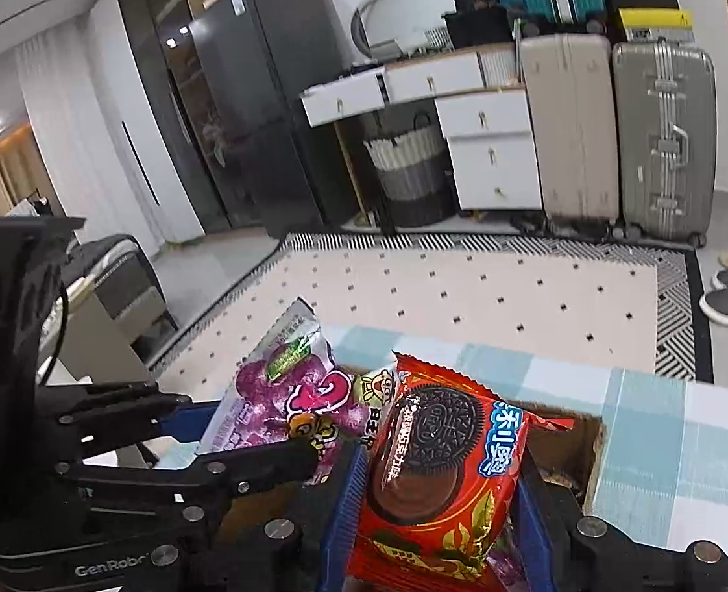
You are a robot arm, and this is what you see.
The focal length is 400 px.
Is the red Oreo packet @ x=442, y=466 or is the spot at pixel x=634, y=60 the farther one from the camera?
The spot at pixel x=634, y=60

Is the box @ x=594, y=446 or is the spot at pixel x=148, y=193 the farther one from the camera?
The spot at pixel x=148, y=193

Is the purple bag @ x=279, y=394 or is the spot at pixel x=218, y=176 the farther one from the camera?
The spot at pixel x=218, y=176

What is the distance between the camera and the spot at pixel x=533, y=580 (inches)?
Roughly 2.5 inches

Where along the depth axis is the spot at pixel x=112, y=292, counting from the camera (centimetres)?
Roughly 156.9 centimetres

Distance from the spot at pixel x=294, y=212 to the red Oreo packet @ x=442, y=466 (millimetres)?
Roughly 2264 millimetres

